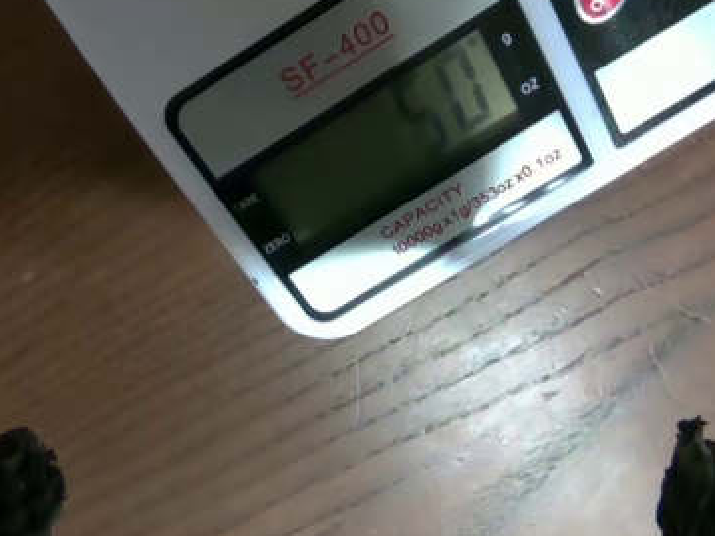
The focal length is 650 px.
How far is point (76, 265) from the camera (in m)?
0.151
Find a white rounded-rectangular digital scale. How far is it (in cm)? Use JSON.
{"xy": [394, 60], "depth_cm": 12.3}
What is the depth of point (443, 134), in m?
0.129
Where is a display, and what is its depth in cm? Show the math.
Pixel: (408, 132)
Edges: (281, 216), (500, 76)
Size in the image = √((500 − 281)² + (216 − 76)²) = 260 px
True size ≈ 5.1 cm
Depth = focal length × true size ÷ size in the image = 650 × 5.1 ÷ 260 = 12.7 cm
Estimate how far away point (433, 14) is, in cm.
12.0
